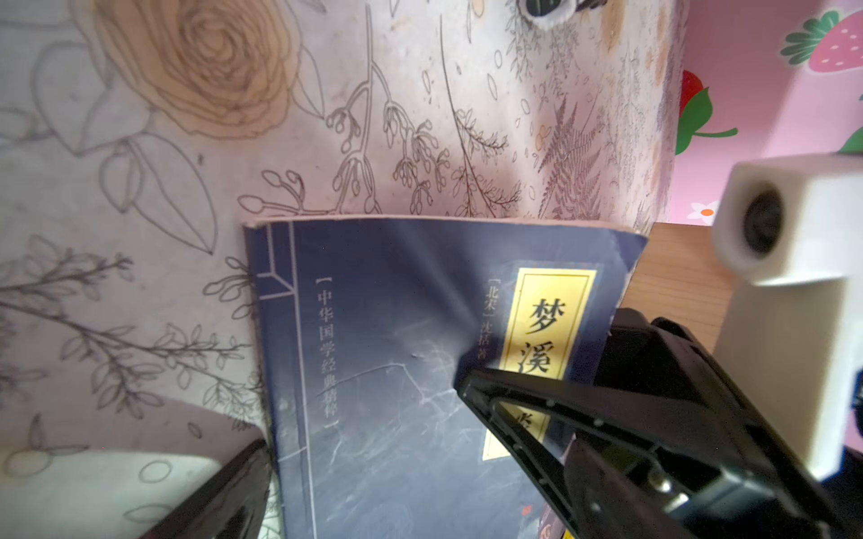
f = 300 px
(1) If I tell a helper to swap the book @ (393, 302) with the yellow label @ (553, 290), in which direction would they carry the yellow label @ (553, 290) across the image, left or right?
Solution: left
(2) Which side of the yellow label @ (553, 290), left or right in the camera view, faces away from the book @ (393, 302)?
Solution: right
